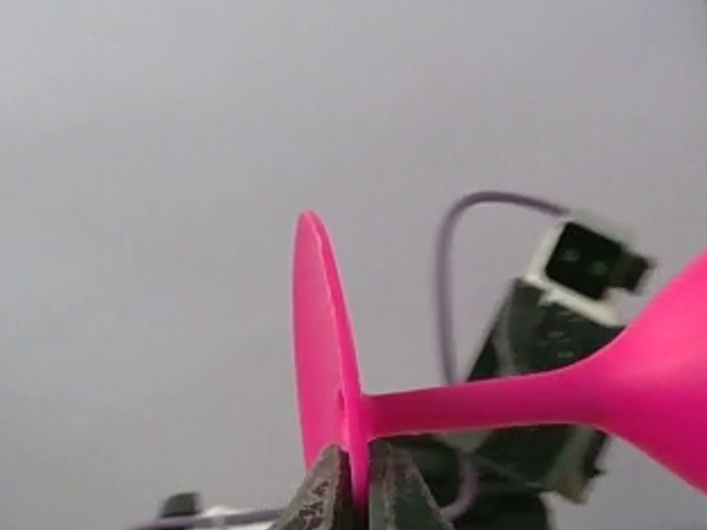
The camera sees the surface at (343, 257) at a depth of 34.9 in.
Out of the surface at (157, 19) and the surface at (592, 297), closest to the camera is the surface at (592, 297).
Along the camera's viewing axis, the surface at (196, 105) is 33.3 in out.
Relative to the camera, the surface at (35, 175) sits at a depth of 33.0 in.
The camera is separated from the surface at (44, 499) by 35.1 in.
The surface at (293, 413) is at a depth of 35.8 in.
The direct distance between the surface at (196, 105) and the surface at (35, 175) works out to 6.3 in.
